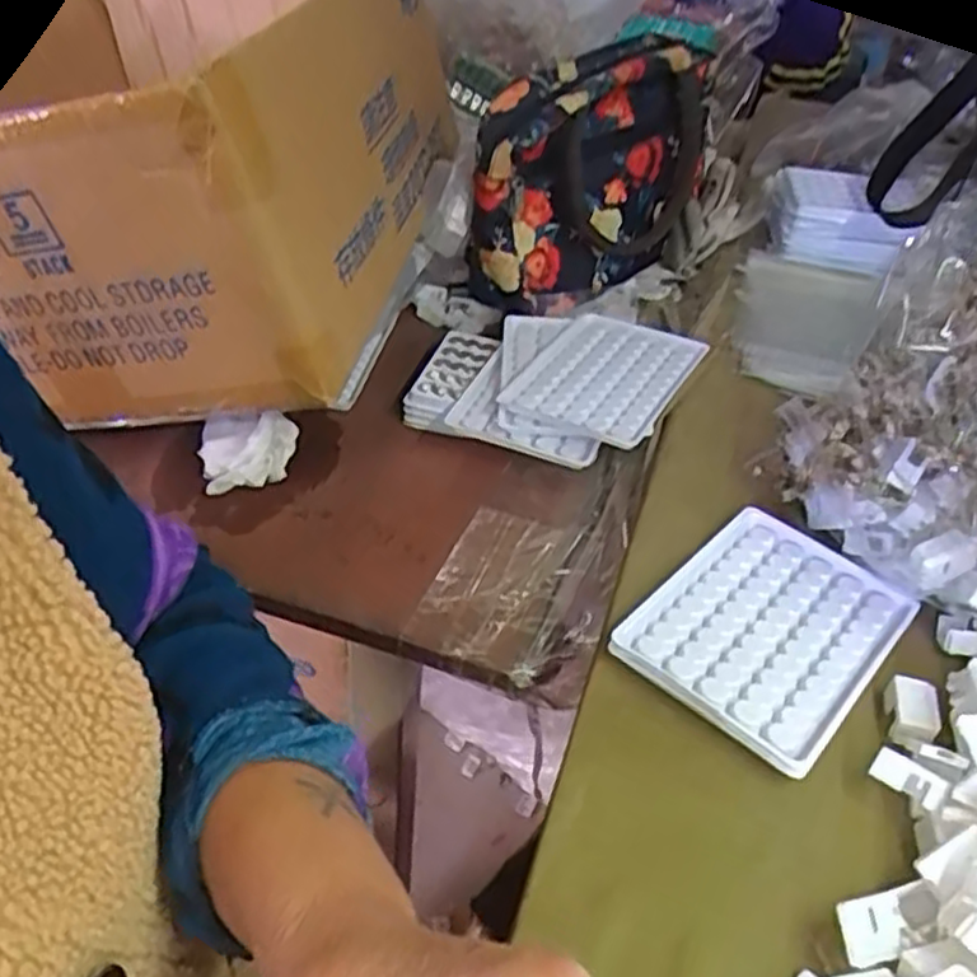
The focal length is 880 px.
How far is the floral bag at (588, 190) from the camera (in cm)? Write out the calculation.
Edges: (597, 48), (597, 293)
Actual size ≈ 18.4 cm
Size in the image = 293 - 48 = 245 px
Distance from the camera = focal length * actual size / size in the image = 880 * 18.4 / 245 = 66.1 cm
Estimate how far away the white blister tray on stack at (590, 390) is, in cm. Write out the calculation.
Edges: (498, 401), (708, 347)
Actual size ≈ 13.8 cm
Size in the image = sqrt((708 - 498)^2 + (401 - 347)^2) = 217 px
Distance from the camera = focal length * actual size / size in the image = 880 * 13.8 / 217 = 56.0 cm
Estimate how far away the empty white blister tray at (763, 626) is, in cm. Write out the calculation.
Edges: (675, 570), (859, 698)
Actual size ≈ 10.2 cm
Size in the image = sqrt((859 - 675)^2 + (698 - 570)^2) = 224 px
Distance from the camera = focal length * actual size / size in the image = 880 * 10.2 / 224 = 40.1 cm
